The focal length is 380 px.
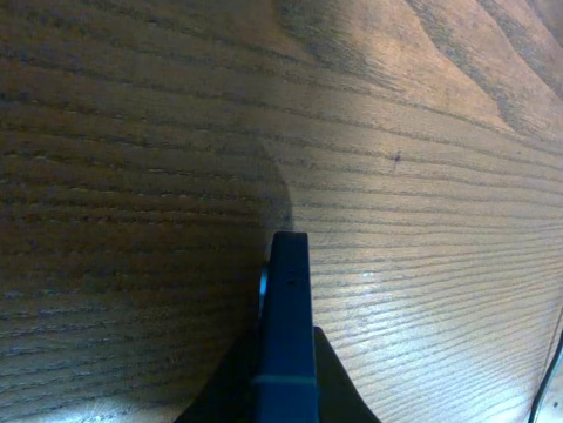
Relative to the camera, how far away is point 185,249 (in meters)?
0.080

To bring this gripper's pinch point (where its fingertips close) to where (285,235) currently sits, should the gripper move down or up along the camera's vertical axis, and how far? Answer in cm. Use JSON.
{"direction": "up", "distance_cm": 2.8}

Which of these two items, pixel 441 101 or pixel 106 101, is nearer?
pixel 106 101

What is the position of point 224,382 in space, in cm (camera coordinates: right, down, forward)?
(-1.0, 2.9, 6.5)

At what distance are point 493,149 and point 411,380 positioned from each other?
97mm

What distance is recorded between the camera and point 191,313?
3.37 inches

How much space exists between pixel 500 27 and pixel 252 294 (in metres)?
0.109

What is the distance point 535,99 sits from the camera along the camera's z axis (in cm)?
14.1

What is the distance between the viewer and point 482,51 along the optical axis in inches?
4.50

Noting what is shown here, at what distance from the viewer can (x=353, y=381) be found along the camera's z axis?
13.2cm

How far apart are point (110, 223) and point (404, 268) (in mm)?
94

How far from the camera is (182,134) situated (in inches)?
2.83

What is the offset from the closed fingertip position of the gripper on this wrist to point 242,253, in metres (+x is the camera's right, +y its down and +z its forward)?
(-0.009, -0.024, -0.007)

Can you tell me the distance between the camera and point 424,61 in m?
0.102

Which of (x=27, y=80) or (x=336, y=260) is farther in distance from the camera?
(x=336, y=260)

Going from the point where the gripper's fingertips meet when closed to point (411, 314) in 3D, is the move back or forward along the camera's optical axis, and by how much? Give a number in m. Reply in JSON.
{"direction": "forward", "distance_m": 0.044}

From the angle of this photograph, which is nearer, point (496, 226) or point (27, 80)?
point (27, 80)

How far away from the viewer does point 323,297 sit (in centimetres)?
10.9

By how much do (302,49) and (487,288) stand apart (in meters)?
0.143

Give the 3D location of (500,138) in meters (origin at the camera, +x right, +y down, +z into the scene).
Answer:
(0.079, -0.026, 0.135)

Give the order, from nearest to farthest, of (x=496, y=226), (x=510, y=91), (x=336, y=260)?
(x=336, y=260) → (x=510, y=91) → (x=496, y=226)

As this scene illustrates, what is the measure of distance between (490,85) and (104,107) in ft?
0.382

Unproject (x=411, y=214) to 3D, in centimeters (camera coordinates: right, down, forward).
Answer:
(4.1, 0.1, 12.0)

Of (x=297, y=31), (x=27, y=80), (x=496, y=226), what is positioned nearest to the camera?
(x=27, y=80)

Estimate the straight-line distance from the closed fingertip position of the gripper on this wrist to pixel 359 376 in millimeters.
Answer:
52

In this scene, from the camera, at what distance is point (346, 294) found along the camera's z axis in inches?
4.50

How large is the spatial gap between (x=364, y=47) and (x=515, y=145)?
8.9cm
